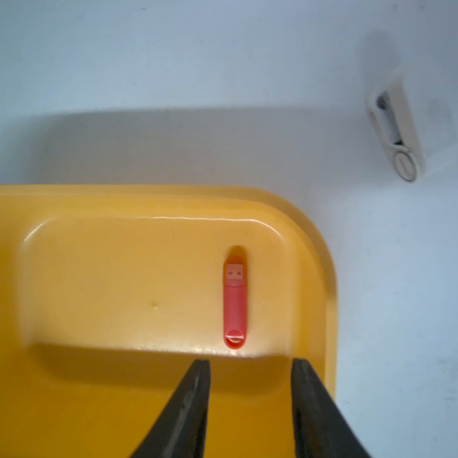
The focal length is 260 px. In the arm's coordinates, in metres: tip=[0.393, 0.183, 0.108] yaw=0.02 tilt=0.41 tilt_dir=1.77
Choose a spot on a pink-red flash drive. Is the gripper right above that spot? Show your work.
Pink-red flash drive: at (235, 302)
Where the gripper would land: (254, 293)
Offset right in the picture ≈ -0.013 m
Offset up in the picture ≈ -0.004 m
Picture right, in the arm's axes = (cos(yaw), sin(yaw)) = (cos(0.02), sin(0.02)) = (1.000, 0.020)
Picture up, in the arm's axes = (-sin(yaw), cos(yaw)) = (-0.020, 1.000)
Move = offset right * picture right + offset up * picture up = -0.013 * (1.000, 0.020) + (-0.004) * (-0.020, 1.000) = (-0.013, -0.004) m
Target = tip + move = (0.393, 0.183) + (-0.013, -0.004) = (0.380, 0.179) m
Length of the move = sqrt((-0.013)^2 + (-0.004)^2) = 0.014 m
Lined up (within 0.02 m)? 0.014 < 0.02, so yes
